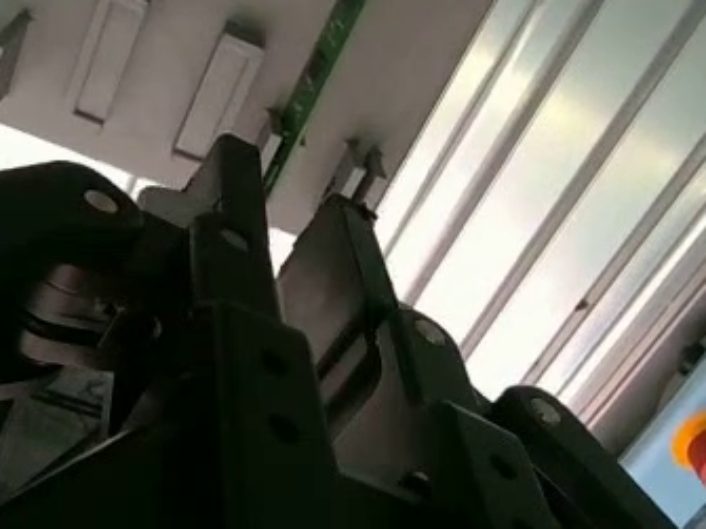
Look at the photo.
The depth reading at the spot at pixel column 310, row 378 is 9 centimeters.
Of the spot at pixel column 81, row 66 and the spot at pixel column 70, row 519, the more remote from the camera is the spot at pixel column 81, row 66.
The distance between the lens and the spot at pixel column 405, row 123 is 35 centimeters.
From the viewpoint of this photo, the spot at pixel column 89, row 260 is 10 centimeters away.
